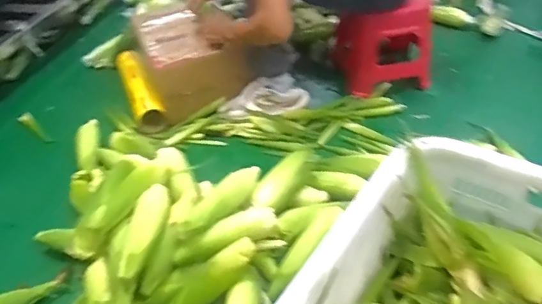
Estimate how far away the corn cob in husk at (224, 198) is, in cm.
99.7
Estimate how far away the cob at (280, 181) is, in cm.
107.4
